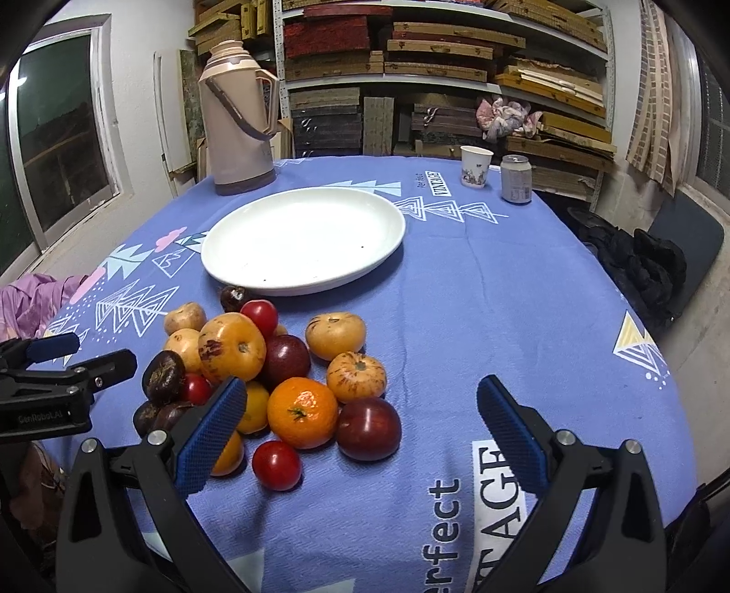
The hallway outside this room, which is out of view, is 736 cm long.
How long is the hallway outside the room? The hallway is 736 cm long.
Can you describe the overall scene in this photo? A table with a blue patterned cloth holds a pile of mixed fruit and an empty white dish, with a thermos, a paper cup and a can toward the back. Dark gripper fingers with blue pads reach in from the bottom, and another robotic part shows at the left. Behind the table, shelves are stacked with flat boxes or boards.
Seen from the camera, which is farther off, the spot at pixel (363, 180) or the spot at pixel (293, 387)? spot at pixel (363, 180)
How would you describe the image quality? Mostly clear, with wide-angle distortion and dark corners
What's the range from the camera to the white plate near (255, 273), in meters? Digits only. 0.302
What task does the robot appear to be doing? Probably picking up or sorting produce
